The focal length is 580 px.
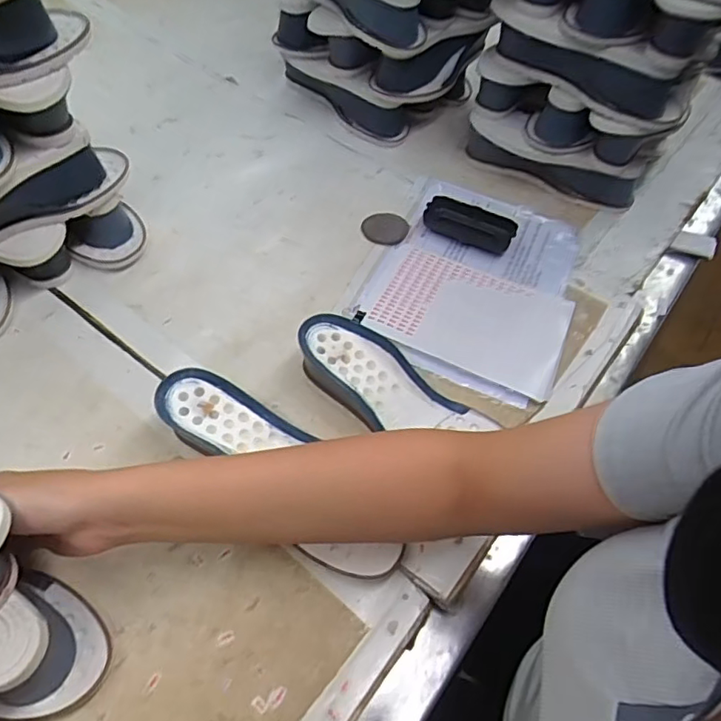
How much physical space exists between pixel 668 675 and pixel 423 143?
28.85 inches

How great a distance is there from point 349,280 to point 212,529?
352 mm

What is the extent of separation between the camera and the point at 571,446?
13.95 inches

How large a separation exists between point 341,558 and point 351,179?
508 mm

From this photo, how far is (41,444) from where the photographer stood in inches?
19.93

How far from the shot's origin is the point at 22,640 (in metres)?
0.35

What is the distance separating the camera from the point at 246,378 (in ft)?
1.83

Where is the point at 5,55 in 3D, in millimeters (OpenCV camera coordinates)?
(-288, -247, 467)

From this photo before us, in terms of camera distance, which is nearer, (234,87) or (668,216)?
(668,216)

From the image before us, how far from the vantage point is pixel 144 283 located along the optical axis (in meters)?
0.62

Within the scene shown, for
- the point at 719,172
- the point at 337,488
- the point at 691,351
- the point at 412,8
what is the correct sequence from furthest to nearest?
the point at 691,351
the point at 719,172
the point at 412,8
the point at 337,488

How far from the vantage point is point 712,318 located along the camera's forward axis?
193.1 centimetres

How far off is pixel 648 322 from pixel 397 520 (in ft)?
1.51

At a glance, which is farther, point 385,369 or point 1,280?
point 1,280

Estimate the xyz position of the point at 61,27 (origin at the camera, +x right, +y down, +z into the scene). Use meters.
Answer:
(-0.275, -0.306, 0.528)

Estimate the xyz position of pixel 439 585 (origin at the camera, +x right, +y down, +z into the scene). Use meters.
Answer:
(0.063, 0.180, 0.459)

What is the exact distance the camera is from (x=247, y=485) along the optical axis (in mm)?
375

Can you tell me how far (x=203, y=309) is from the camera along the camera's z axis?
1.979 feet

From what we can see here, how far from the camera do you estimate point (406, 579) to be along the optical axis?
46.7 centimetres

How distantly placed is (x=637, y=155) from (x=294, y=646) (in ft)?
2.21

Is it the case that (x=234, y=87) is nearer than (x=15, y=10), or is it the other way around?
(x=15, y=10)

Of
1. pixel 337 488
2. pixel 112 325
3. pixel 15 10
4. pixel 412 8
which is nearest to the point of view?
pixel 337 488

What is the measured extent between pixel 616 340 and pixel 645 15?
1.120ft
